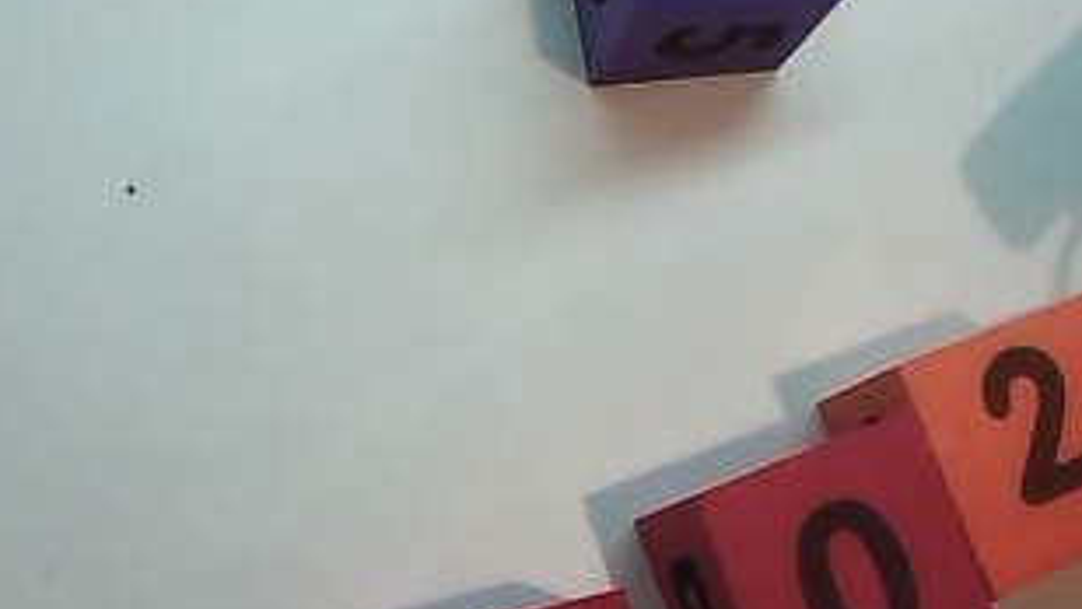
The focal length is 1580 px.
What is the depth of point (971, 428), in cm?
32.9
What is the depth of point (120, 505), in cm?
32.5
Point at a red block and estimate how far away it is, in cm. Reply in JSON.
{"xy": [817, 575], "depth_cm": 31.0}
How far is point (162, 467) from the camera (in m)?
0.330
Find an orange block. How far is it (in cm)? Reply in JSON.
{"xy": [1027, 407], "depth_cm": 33.5}
